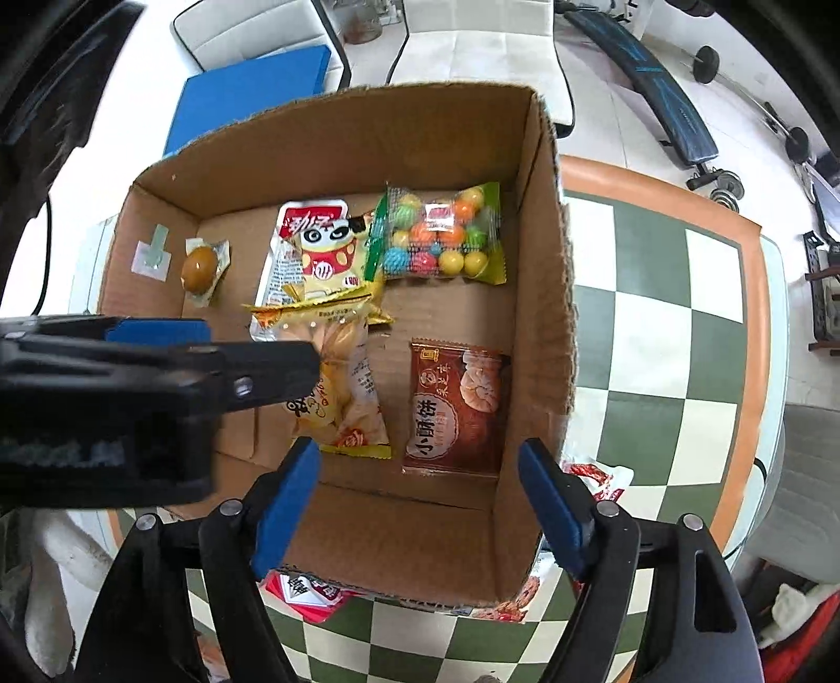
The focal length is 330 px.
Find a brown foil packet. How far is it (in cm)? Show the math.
Pixel: (459, 406)
Edge pixels: (452, 471), (461, 344)
Apparent span = √((461 − 452)² + (471 − 344)²) = 127 px
Real span ≈ 8.9 cm
Distance = focal length × real span / apparent span = 330 × 8.9 / 127 = 23.1 cm
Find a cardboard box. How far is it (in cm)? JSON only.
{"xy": [447, 539], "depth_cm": 17.4}
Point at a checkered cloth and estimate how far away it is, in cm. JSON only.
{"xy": [657, 290], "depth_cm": 20.3}
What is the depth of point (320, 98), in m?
0.130
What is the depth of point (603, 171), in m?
0.210
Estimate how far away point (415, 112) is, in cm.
13.9
